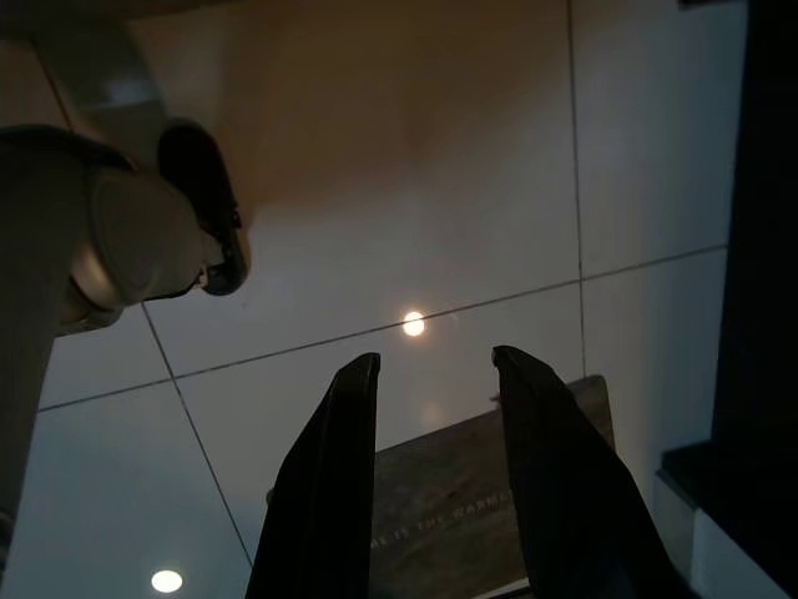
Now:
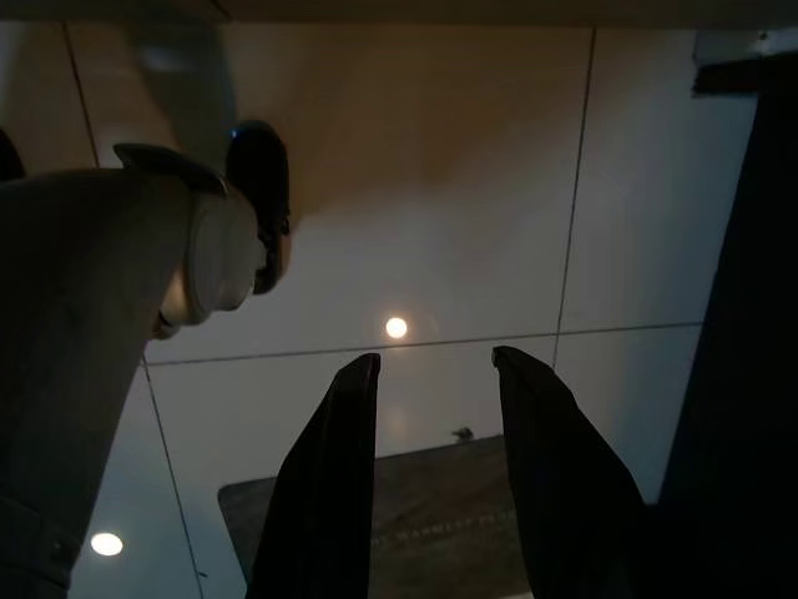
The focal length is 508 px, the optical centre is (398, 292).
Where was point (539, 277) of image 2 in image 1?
[552, 226]
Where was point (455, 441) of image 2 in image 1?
[494, 407]
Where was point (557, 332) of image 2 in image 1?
[581, 278]
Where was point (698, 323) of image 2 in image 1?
[723, 246]
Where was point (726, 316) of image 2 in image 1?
[751, 233]
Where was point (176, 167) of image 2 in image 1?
moved
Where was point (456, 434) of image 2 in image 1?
[495, 400]
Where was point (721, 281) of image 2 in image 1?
[740, 199]
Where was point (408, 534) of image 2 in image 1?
[463, 511]
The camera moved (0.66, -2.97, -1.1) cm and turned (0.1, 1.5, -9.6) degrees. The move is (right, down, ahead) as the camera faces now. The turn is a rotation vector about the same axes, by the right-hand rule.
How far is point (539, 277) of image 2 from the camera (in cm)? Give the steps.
Same point in image 1: (552, 226)
Lens distortion: small
Corrected for the turn = (552, 226) rotated by (-0.1, -1.5, 9.6) degrees = (546, 253)
Shift in y = 253 - 277 = -24 px
Pixels from centre = 253 - 292 = -39 px
Depth = (focal length · move down - pixels from centre · move ahead) / shift = (508 · (-2.97) - (-39) · (-1.1)) / (-24) = (-1508.76 - 42.9) / (-24) = -1551.66 / (-24) = 64.7 cm
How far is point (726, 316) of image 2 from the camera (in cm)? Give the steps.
Same point in image 1: (751, 233)
Lens distortion: small
Corrected for the turn = (751, 233) rotated by (-0.1, -1.5, 9.6) degrees = (736, 292)
Shift in y = 292 - 316 = -24 px
Pixels from centre = 292 - 292 = 0 px
Depth = (focal length · move down - pixels from centre · move ahead) / shift = (508 · (-2.97) - 0 · (-1.1)) / (-24) = (-1508.76 - 0) / (-24) = -1508.76 / (-24) = 62.9 cm
